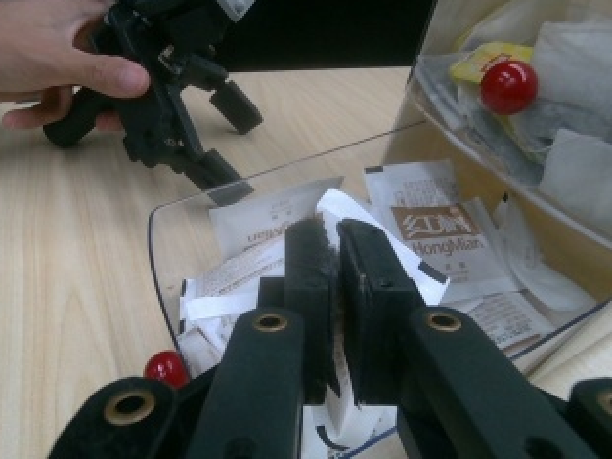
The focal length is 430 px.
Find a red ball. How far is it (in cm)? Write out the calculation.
Location: (511, 81)
Edges: (509, 61), (509, 114)
Span in the image = 114 - 61 = 53 px
True span ≈ 1.6 cm
Distance from the camera = focal length · true span / span in the image = 430 · 1.6 / 53 = 13.0 cm
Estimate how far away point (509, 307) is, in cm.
18.1
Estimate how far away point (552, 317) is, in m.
0.17
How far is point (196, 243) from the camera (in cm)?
20.1
